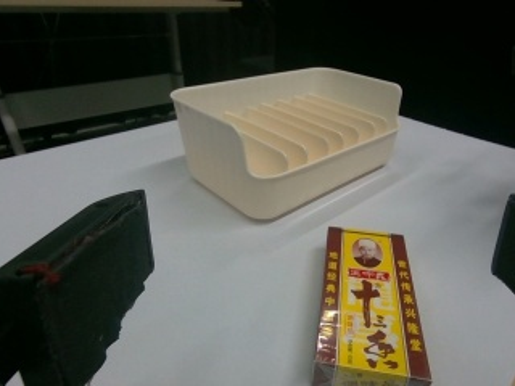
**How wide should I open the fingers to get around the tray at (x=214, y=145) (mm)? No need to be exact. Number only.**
236

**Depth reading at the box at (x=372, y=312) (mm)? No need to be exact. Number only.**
205

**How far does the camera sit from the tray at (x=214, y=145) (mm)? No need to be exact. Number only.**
302

